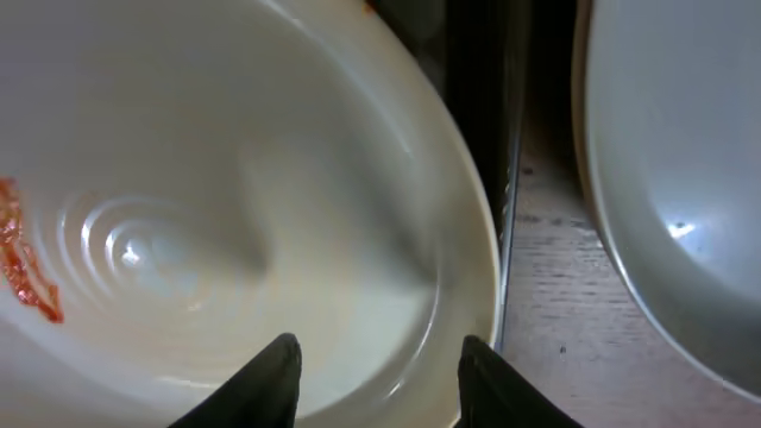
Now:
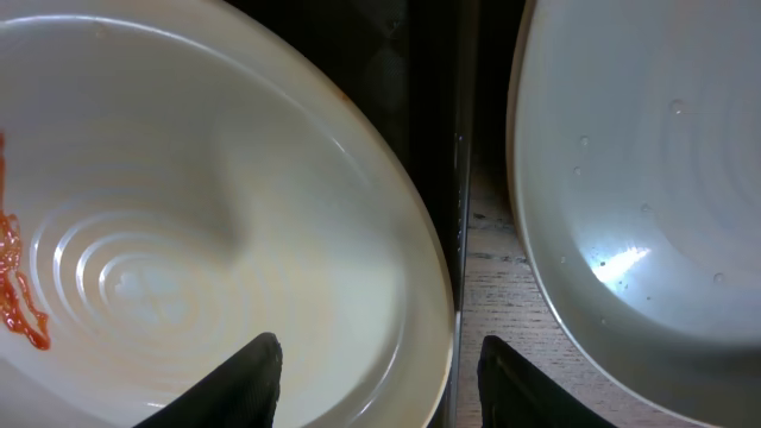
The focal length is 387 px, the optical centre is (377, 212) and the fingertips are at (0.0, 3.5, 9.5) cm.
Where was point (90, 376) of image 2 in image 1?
[106, 347]
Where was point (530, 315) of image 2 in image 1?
[584, 287]
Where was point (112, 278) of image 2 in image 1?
[118, 247]
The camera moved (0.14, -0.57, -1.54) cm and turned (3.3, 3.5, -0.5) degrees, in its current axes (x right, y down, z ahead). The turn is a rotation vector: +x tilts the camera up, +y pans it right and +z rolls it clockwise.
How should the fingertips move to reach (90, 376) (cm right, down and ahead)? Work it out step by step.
Match in image 1: (106, 347)
Lens distortion: small
Without the rotation = (106, 347) rotated by (-3.3, -3.5, 0.5) degrees = (61, 377)
Shift in x = 61 - 90 = -29 px
Pixels from centre = 61 - 377 = -316 px
Depth = (focal length * move right - pixels from centre * move ahead) / shift = (387 * 0.14 - (-316) * (-1.54)) / (-29) = (54.18 - 486.64) / (-29) = -432.46 / (-29) = 14.9 cm
Right of the camera ≈ -11.2 cm
Down from the camera ≈ 6.4 cm
From the fingertips = (right, down, depth) - fingertips = (-11.2, 6.4, 14.9) - (0.0, 3.5, 9.5) = (-11.2, 2.9, 5.4) cm
If I closed now, would that point be between the fingertips? no
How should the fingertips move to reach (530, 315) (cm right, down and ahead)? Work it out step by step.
Match in image 1: (584, 287)
Lens distortion: small
Without the rotation = (584, 287) rotated by (-3.3, -3.5, 0.5) degrees = (556, 309)
Shift in x = 556 - 530 = 26 px
Pixels from centre = 556 - 377 = 179 px
Depth = (focal length * move right - pixels from centre * move ahead) / shift = (387 * 0.14 - 179 * (-1.54)) / 26 = (54.18 - (-275.66)) / 26 = 329.84 / 26 = 12.7 cm
Right of the camera = (x - centre x) * depth / focal length = (530 - 377) * 12.7 / 387 = 5.0 cm
Down from the camera = (y - centre y) * depth / focal length = (315 - 212) * 12.7 / 387 = 3.4 cm
From the fingertips = (right, down, depth) - fingertips = (5.0, 3.4, 12.7) - (0.0, 3.5, 9.5) = (5.0, -0.1, 3.2) cm
If I closed now, would that point be between the fingertips? no
